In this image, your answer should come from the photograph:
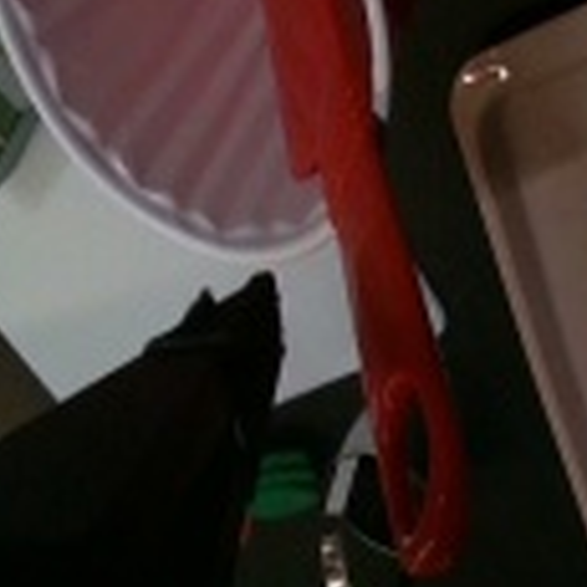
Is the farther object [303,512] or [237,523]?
[303,512]

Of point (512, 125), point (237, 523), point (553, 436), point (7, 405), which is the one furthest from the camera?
point (7, 405)

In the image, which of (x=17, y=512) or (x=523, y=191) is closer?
(x=17, y=512)

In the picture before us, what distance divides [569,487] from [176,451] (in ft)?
0.969

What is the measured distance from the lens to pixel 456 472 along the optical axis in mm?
123

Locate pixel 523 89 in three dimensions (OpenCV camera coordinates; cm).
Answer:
(7.8, -5.2, 26.1)

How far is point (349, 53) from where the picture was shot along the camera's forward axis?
15.2 cm

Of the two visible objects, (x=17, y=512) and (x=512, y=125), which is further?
(x=512, y=125)

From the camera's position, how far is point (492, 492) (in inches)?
15.04

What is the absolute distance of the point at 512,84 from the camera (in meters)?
0.257

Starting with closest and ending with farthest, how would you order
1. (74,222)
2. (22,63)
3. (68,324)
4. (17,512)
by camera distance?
(17,512)
(22,63)
(74,222)
(68,324)

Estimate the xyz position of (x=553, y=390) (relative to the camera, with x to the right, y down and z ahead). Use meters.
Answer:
(0.105, 0.030, 0.315)

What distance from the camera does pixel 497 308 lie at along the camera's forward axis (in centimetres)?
32.2

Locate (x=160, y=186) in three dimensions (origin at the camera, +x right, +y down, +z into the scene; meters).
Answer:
(-0.033, -0.021, 0.210)

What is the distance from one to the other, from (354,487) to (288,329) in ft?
0.210

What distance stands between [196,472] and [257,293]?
3.2cm

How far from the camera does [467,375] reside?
34.9cm

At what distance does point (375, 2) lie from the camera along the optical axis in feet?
0.475

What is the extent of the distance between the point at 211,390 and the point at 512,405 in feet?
0.849

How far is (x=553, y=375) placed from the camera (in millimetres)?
313

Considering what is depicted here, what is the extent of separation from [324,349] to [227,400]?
255 millimetres

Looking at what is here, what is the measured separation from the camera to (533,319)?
0.302 meters

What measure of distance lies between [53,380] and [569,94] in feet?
1.094
